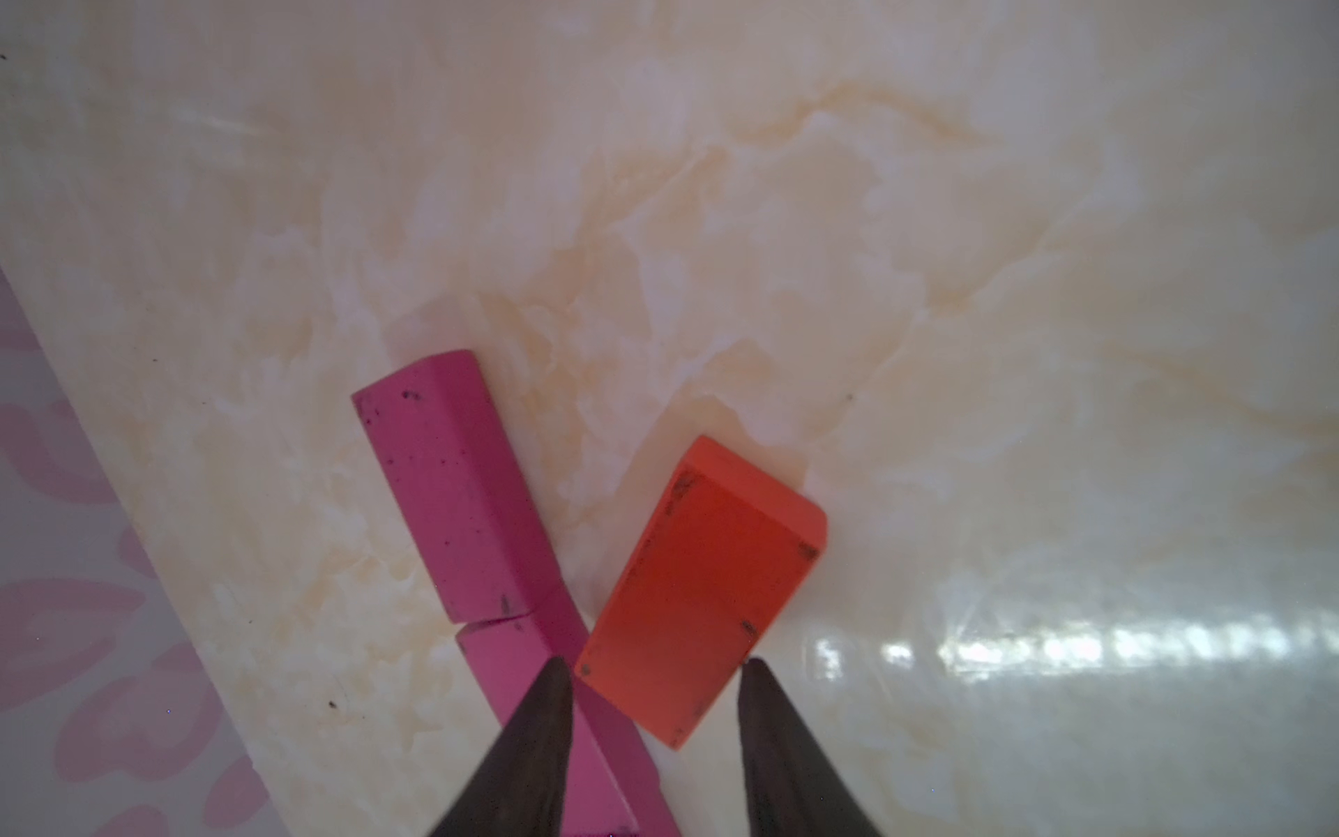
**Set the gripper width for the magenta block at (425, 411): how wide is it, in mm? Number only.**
31

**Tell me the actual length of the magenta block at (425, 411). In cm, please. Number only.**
5.9

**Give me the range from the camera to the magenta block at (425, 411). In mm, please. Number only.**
105

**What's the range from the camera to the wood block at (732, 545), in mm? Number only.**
84

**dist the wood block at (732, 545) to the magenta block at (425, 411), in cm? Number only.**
7.2

